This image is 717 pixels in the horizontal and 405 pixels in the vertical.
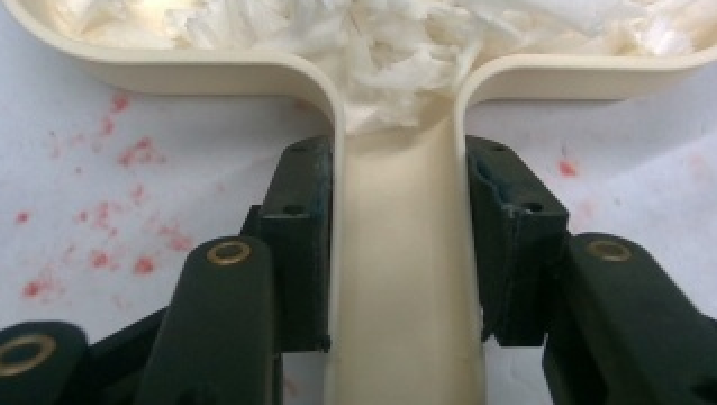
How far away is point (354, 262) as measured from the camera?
101 mm

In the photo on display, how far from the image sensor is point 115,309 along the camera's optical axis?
0.11m

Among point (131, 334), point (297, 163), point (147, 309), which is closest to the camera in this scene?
point (131, 334)

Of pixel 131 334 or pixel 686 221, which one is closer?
pixel 131 334

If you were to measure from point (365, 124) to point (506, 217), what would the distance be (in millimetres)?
39

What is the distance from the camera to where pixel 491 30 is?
0.327ft

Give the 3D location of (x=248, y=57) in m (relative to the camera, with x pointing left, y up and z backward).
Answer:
(0.020, 0.026, -0.089)

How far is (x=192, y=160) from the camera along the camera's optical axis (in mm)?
118

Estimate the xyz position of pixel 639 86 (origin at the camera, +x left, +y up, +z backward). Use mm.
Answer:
(-60, 25, -103)

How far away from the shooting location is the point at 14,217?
4.49 inches

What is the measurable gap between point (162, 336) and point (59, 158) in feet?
0.28

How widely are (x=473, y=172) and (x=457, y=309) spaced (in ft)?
0.10

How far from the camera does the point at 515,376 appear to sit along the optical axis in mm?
107

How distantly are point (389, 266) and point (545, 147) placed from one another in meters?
0.05

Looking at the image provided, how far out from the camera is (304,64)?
0.297ft

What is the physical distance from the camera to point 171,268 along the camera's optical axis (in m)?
0.11

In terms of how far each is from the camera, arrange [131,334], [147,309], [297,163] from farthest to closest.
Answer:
[147,309]
[297,163]
[131,334]

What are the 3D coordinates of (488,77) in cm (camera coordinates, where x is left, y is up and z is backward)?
(-2.5, 2.4, -9.3)

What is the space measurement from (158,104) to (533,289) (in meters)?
0.10

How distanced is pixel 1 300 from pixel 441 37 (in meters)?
0.11

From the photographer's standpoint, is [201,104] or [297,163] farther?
[201,104]

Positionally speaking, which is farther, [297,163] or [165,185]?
[165,185]

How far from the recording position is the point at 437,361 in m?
0.10
